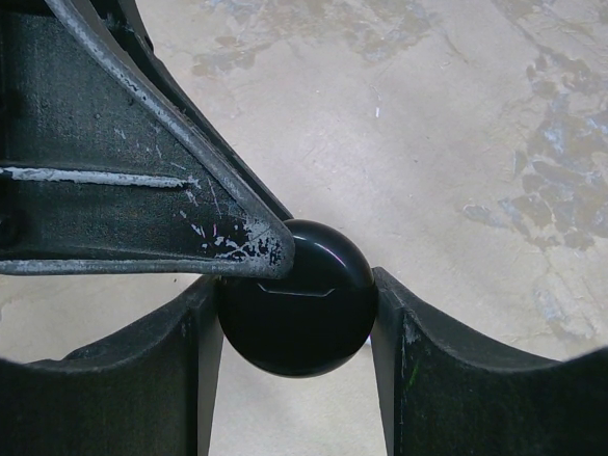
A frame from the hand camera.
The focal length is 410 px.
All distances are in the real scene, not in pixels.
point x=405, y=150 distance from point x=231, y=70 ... 17.1 centimeters
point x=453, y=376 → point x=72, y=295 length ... 32.9 centimeters
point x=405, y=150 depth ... 32.7 centimeters
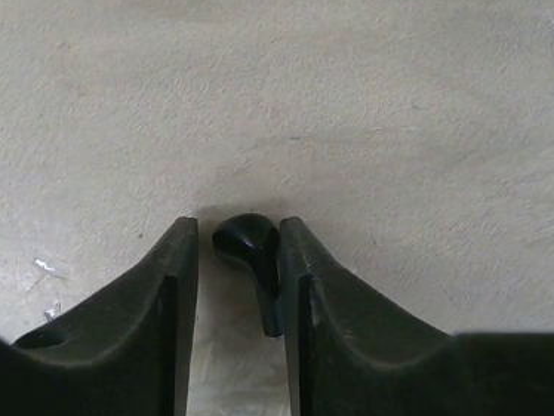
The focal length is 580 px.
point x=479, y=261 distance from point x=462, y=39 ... 5.9 centimeters
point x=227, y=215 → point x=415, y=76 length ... 6.2 centimeters
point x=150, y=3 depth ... 15.0 centimeters
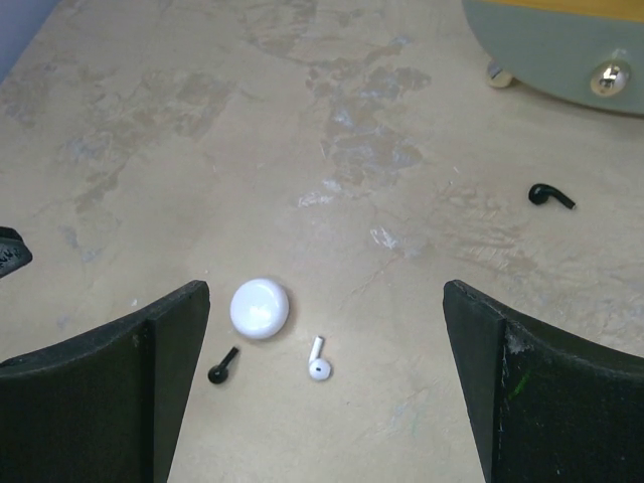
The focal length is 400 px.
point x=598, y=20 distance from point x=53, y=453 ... 32.3 centimeters
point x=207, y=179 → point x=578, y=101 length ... 33.3 centimeters
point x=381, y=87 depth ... 38.1 centimeters
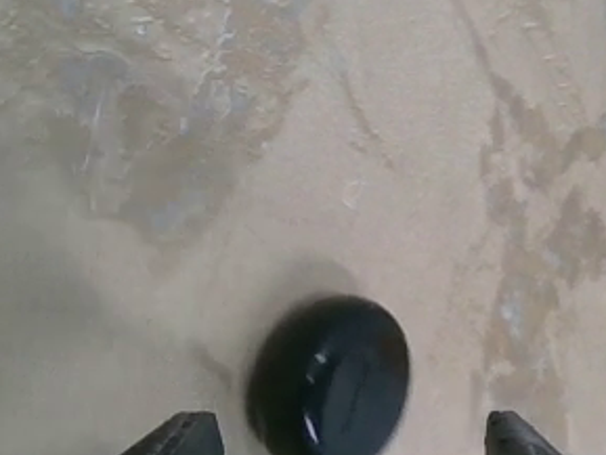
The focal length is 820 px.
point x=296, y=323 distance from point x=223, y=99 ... 5.7 centimeters
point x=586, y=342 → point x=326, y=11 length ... 21.3 centimeters
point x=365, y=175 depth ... 23.0 centimeters
